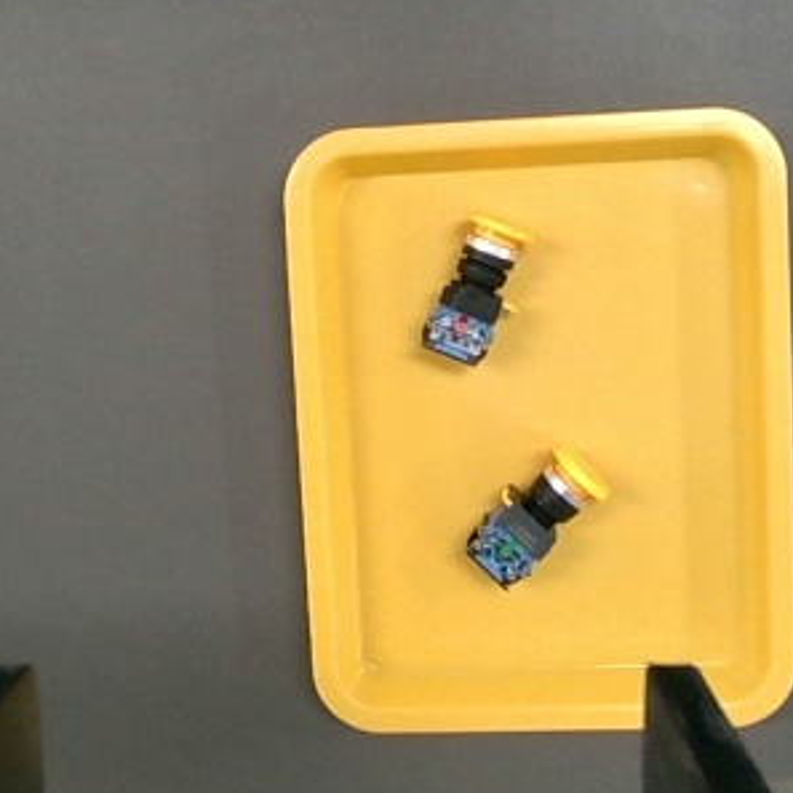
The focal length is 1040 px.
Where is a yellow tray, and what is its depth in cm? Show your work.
Location: (639, 359)
Endpoints: (531, 120), (560, 728)
Size in pixels = sqrt((560 - 531)**2 + (728 - 120)**2) = 609 px
True size ~ 33.4 cm
Distance = focal length * true size / size in pixels = 1040 * 33.4 / 609 = 57.0 cm
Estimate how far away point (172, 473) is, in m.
0.608
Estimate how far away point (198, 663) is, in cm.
61.6
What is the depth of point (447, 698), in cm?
58.4
